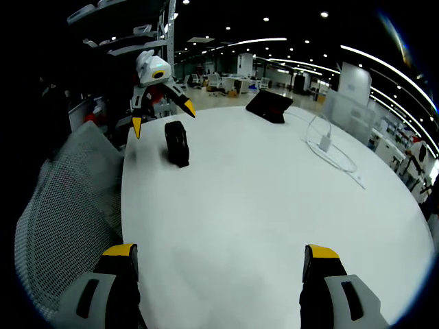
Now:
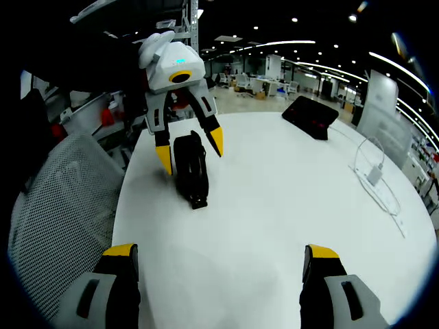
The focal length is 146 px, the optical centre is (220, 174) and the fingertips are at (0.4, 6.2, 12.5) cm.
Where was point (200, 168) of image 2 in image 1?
[183, 140]
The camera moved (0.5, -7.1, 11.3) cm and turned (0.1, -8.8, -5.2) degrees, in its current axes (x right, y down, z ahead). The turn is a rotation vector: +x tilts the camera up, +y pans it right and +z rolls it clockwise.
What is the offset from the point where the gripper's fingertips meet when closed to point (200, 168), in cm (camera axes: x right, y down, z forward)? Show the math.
Same point in image 1: (183, 140)
Lens distortion: too large to triangulate
Depth by eye ≈ 22.5 cm
Right of the camera ≈ -3.2 cm
Down from the camera ≈ -0.8 cm
Offset = (right, down, depth) - fingertips = (-3.2, -0.8, 22.5) - (0.4, 6.2, 12.5) = (-3.6, -7.0, 10.0) cm
Between the fingers? no
